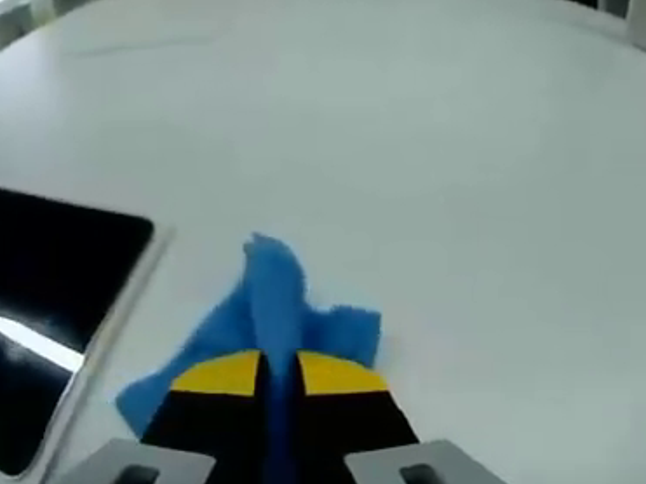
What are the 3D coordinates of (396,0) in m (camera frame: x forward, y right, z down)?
(0.519, 0.141, -0.397)

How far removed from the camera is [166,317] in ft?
0.507

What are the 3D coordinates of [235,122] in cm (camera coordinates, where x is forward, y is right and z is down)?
(26.0, -6.4, -8.9)

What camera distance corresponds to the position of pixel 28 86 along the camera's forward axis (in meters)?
0.362

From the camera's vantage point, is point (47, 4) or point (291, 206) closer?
point (291, 206)

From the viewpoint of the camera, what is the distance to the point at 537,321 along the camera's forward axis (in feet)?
0.498

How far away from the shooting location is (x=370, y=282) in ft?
0.556

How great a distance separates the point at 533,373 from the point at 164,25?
24.99 inches

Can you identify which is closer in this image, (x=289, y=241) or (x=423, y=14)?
(x=289, y=241)

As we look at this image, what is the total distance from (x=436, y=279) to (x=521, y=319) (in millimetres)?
48

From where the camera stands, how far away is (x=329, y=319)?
0.129 m

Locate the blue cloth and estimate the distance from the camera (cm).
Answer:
(272, 307), 12.3 cm

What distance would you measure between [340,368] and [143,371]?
87 mm

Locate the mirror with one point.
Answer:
[6, 310]

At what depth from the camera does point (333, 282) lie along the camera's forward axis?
17.0cm

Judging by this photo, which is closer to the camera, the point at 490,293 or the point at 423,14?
the point at 490,293

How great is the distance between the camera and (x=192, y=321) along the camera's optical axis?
0.507 feet

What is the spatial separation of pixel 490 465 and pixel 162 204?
0.215 metres

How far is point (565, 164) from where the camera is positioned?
0.741 feet
